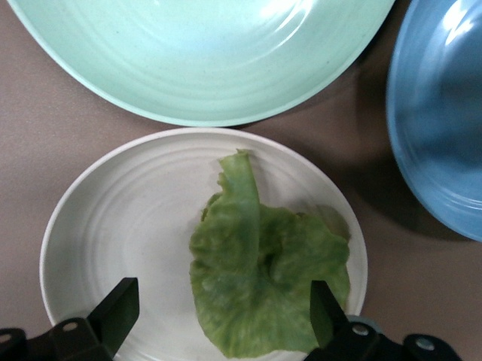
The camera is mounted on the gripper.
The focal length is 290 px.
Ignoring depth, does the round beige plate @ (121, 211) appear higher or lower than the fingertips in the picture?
The round beige plate @ (121, 211) is higher in the picture.

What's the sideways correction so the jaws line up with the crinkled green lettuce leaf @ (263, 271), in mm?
Best guess: 24 mm to the right.

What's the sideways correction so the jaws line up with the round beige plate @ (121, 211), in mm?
Best guess: 66 mm to the left.

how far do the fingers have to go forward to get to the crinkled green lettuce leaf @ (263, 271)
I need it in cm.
Estimated 2.8 cm.

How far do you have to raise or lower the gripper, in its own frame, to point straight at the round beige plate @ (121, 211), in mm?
Shift 43 mm up.

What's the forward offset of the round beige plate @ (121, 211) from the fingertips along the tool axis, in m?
Roughly 0.023 m.

